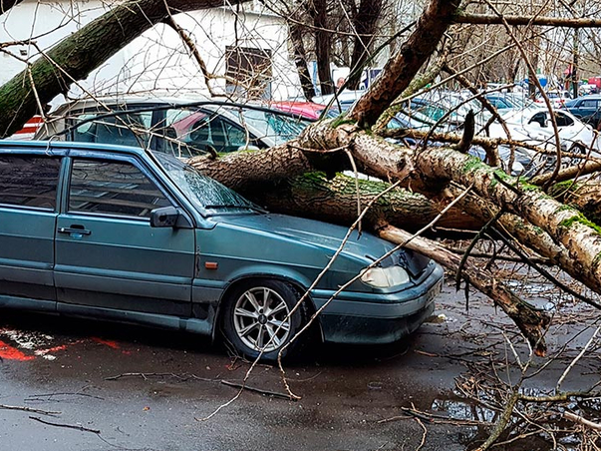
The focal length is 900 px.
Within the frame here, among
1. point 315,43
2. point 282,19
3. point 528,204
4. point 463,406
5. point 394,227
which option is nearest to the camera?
point 528,204

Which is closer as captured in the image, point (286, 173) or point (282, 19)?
point (286, 173)

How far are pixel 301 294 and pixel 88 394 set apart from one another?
152 cm

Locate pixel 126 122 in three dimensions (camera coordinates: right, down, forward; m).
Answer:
(-1.78, -1.05, 9.10)

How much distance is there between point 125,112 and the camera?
8.39 m

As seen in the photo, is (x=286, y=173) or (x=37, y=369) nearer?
(x=37, y=369)

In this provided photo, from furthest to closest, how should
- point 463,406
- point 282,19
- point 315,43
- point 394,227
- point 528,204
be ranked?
1. point 315,43
2. point 282,19
3. point 394,227
4. point 463,406
5. point 528,204

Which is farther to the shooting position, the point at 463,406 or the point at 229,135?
the point at 229,135

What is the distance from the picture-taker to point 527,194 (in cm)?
476

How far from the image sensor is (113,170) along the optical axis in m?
6.59

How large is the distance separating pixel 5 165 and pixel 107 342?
1.63 meters

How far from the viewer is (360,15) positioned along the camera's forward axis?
15033mm

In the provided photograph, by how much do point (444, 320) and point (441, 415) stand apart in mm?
2268

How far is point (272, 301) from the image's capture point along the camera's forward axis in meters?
6.11

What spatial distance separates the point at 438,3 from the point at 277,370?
2.65m

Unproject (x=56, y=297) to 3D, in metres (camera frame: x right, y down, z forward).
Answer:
(-1.82, 0.54, 6.63)

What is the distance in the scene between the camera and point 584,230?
4.25 m

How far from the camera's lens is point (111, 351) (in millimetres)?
6390

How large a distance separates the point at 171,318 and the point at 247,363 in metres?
0.64

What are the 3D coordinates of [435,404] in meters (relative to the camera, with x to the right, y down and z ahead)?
(0.81, 1.09, 5.67)

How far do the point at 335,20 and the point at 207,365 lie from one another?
9.59m

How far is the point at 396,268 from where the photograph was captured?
622cm

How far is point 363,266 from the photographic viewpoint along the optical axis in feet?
19.7
